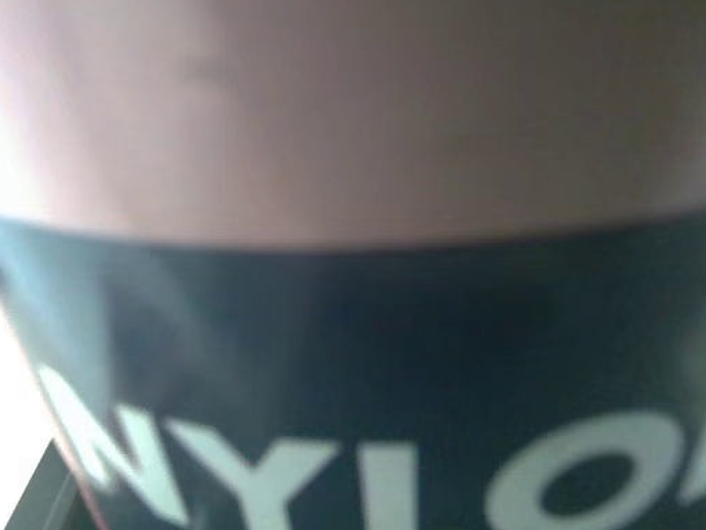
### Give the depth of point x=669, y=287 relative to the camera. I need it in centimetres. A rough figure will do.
approximately 6 centimeters

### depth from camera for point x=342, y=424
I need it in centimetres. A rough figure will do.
approximately 7 centimeters

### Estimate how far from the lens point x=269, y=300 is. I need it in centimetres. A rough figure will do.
approximately 6 centimeters

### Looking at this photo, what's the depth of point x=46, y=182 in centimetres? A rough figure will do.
approximately 6 centimeters

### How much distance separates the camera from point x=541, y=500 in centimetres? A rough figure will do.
approximately 8 centimeters

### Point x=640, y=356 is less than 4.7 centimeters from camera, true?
no

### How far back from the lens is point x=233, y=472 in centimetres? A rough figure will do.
approximately 8 centimeters

